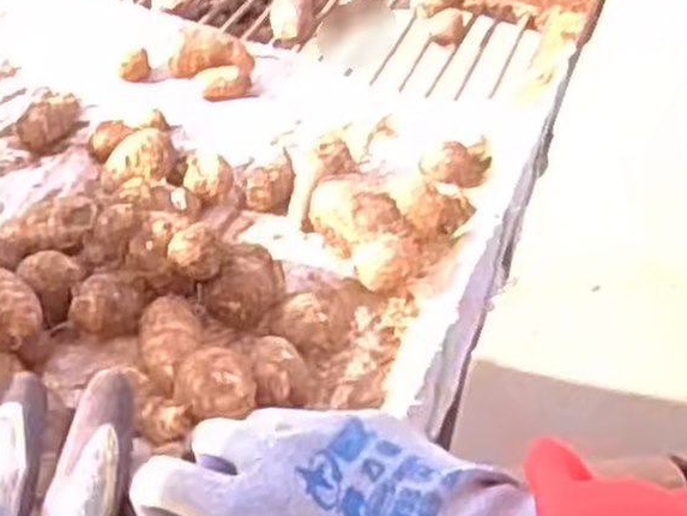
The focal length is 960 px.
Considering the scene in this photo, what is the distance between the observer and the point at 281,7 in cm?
86.6

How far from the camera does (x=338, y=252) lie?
671 mm

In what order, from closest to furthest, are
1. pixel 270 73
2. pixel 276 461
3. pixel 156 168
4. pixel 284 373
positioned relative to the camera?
pixel 276 461, pixel 284 373, pixel 156 168, pixel 270 73

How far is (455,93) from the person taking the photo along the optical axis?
850 mm

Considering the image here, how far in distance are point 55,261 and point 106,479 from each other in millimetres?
324

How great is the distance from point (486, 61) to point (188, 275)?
43.5 cm

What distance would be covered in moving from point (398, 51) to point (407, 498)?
65.1 centimetres

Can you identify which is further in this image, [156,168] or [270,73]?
[270,73]

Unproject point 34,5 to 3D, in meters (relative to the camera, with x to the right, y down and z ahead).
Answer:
(-0.296, -0.243, 0.874)

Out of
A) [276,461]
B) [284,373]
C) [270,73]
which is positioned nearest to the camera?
[276,461]

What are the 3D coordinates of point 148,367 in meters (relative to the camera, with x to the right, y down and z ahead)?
(-0.117, 0.066, 0.570)

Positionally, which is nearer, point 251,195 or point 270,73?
point 251,195

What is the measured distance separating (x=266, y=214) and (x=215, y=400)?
0.695ft

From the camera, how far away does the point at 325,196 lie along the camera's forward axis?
0.676 m

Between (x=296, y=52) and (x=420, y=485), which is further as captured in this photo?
(x=296, y=52)

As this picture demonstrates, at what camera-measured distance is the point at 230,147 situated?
0.755 m

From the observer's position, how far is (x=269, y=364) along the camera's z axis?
554mm

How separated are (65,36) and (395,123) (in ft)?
1.012

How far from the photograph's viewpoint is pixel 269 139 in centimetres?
76.8

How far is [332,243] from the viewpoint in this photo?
0.673 metres

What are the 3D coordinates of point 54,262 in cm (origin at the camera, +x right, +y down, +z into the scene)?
(-18.4, 0.4, 59.5)

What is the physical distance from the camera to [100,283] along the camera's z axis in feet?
1.933

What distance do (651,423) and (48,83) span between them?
4.972 ft
